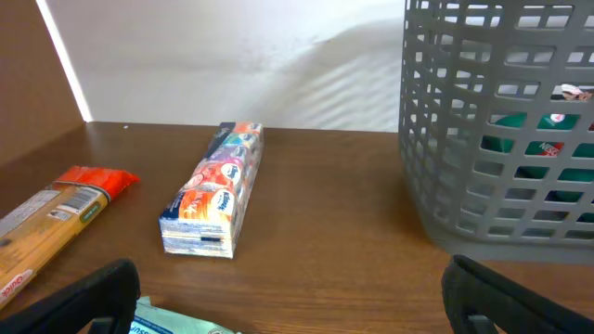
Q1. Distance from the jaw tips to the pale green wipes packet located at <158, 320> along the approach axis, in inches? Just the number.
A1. 3.3

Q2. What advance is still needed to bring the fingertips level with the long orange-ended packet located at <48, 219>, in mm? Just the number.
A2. 203

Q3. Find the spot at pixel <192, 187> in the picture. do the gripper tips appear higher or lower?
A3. lower

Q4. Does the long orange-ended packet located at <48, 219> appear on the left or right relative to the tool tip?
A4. left

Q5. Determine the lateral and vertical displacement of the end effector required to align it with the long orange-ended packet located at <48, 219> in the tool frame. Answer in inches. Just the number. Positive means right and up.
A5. [-11.0, -5.0]

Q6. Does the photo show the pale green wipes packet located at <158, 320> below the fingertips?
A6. yes

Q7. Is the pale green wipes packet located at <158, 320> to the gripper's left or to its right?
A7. left

